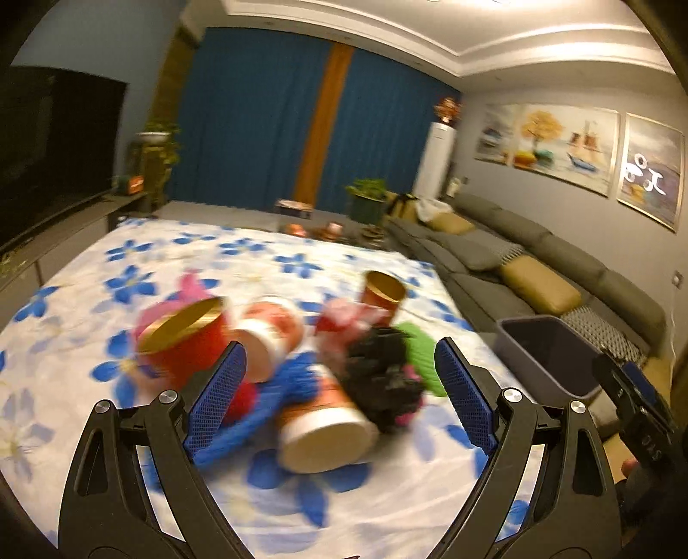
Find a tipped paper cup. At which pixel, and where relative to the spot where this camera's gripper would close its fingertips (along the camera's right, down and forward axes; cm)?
(320,434), offset (-1.3, 7.2, 1.9)

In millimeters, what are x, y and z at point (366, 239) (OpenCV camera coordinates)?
(105, -141, 1056)

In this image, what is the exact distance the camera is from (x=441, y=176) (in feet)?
10.13

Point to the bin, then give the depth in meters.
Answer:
(546, 353), 0.439 meters

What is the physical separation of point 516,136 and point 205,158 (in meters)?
3.63

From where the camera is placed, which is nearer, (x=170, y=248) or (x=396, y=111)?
(x=170, y=248)

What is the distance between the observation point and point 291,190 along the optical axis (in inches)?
124.16

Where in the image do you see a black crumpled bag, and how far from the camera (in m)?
(383, 379), 0.186 m

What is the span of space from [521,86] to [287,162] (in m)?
3.03

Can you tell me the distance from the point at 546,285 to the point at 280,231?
169.2 centimetres

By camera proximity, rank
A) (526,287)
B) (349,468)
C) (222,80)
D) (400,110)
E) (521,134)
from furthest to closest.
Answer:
(400,110) → (222,80) → (521,134) → (526,287) → (349,468)

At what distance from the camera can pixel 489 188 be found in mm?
2527

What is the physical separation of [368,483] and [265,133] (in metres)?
3.35

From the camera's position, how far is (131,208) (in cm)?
150.0

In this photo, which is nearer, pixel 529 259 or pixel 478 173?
pixel 529 259

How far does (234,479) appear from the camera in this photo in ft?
0.47

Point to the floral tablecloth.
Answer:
(108,301)

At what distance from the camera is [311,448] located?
5.97 inches

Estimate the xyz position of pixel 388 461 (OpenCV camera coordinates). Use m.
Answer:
(0.043, 0.170, 0.191)

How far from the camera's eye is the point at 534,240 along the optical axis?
1703mm

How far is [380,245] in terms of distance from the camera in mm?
1062

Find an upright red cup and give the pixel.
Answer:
(381,297)
